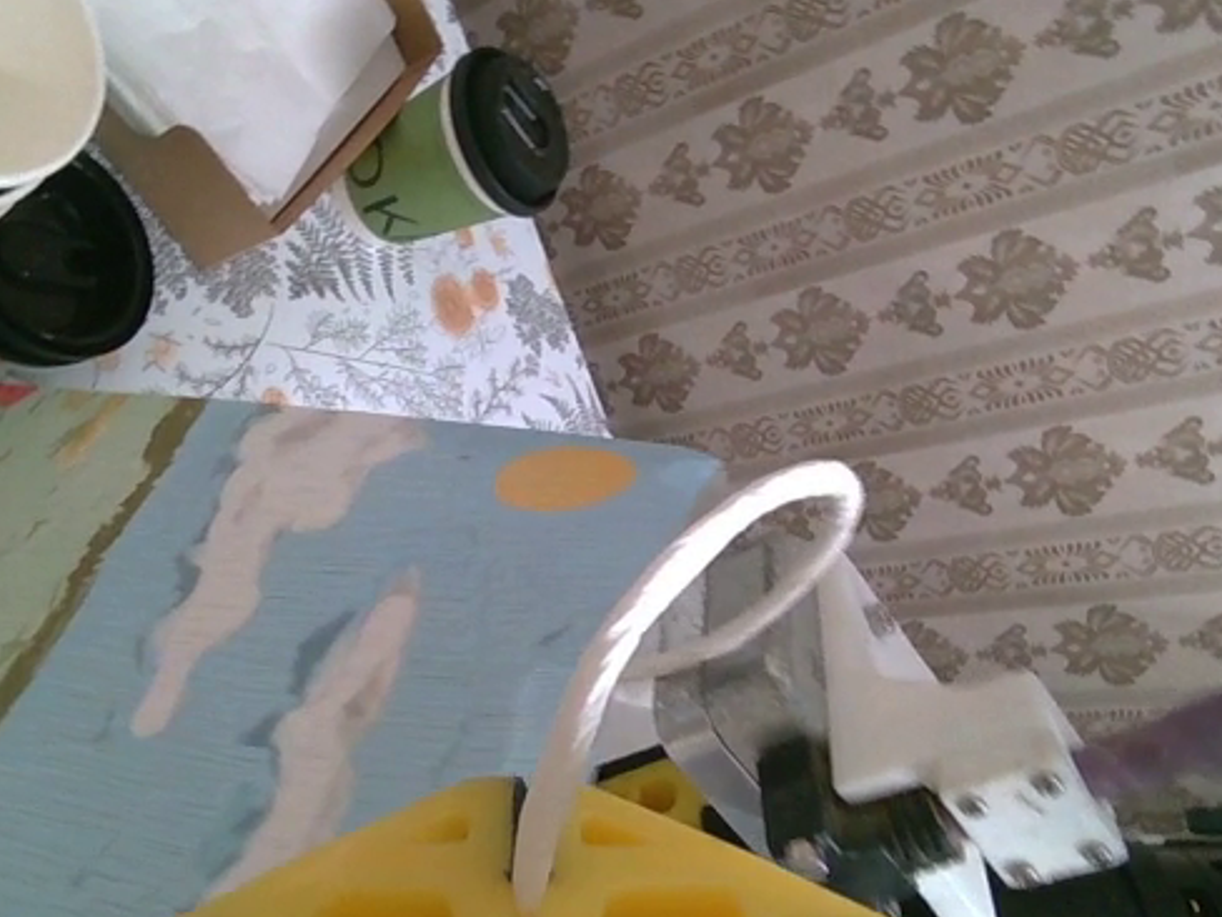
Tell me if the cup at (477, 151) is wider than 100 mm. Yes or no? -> no
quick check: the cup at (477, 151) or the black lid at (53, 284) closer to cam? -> the black lid
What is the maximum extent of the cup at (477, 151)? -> 123 mm
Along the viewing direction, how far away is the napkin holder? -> 432 mm
